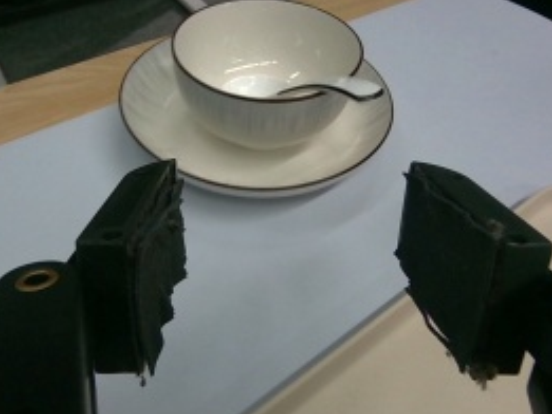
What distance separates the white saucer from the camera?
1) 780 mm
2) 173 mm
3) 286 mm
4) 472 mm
3
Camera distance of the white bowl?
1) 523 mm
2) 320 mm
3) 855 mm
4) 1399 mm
2
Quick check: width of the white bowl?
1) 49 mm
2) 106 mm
2
